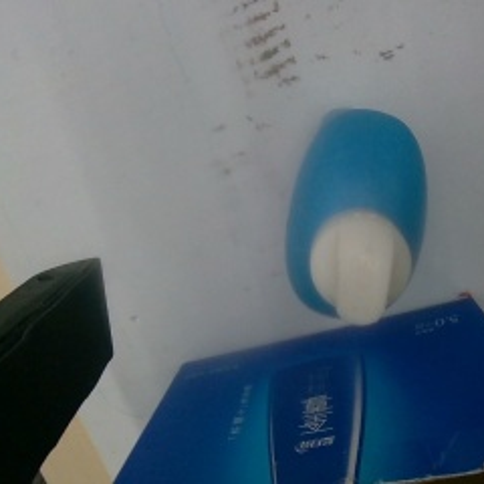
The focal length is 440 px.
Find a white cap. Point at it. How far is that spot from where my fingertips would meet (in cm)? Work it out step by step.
Where the fingertips would meet: at (313, 271), depth ≈ 11.4 cm
White cap: at (359, 253), depth ≈ 13.5 cm
Ahead = object depth - fingertip depth = 13.5 - 11.4 = 2.1 cm
Right of the fingertips ≈ 1.6 cm
Down from the fingertips ≈ -0.4 cm
Total distance = √(ahead² + right² + down²) = √(2.1² + 1.6² + (-0.4)²) = 2.7 cm
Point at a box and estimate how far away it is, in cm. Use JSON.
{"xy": [400, 400], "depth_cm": 25.0}
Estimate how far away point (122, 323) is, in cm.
37.3
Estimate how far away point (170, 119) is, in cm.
32.0
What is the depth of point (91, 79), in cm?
31.6
